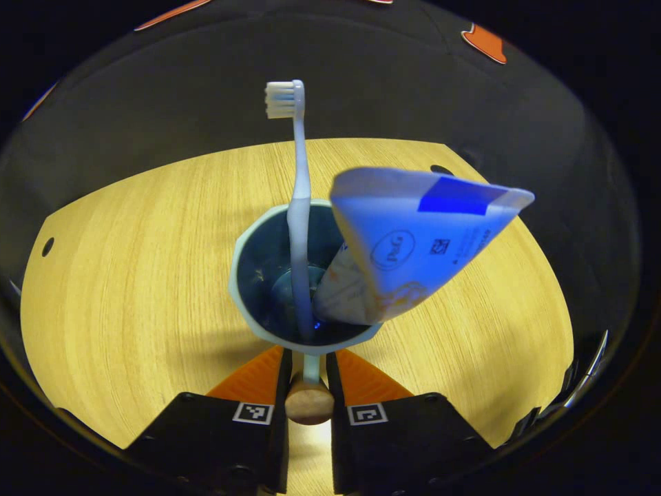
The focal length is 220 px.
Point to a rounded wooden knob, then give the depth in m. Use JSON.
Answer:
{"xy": [309, 403], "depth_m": 0.070}

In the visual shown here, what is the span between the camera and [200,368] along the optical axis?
163 mm

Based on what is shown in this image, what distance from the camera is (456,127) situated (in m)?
0.40

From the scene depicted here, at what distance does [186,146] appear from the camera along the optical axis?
11.47 inches

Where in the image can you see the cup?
[254,275]

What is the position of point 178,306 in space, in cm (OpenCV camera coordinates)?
(-16.7, 7.4, 19.4)

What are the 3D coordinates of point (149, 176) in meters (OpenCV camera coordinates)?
(-0.337, -0.159, 0.290)

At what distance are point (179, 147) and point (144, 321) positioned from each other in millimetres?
331

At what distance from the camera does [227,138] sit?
31.5 cm

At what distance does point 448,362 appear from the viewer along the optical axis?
0.620 feet

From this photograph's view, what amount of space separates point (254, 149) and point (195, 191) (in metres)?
0.14

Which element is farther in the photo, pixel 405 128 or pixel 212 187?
pixel 405 128

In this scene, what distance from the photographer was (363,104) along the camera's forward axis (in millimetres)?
320

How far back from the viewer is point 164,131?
239mm

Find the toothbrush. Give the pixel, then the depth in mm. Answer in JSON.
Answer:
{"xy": [297, 207], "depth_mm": 111}

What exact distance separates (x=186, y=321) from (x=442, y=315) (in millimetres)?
284

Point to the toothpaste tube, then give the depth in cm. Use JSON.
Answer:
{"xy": [412, 241], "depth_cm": 4.5}

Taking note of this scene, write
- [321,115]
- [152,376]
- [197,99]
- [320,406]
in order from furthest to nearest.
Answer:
[321,115] > [197,99] > [152,376] > [320,406]

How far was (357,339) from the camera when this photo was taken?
8.6 cm

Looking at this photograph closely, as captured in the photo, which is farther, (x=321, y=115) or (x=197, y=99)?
(x=321, y=115)

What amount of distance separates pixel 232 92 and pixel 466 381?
1.791ft
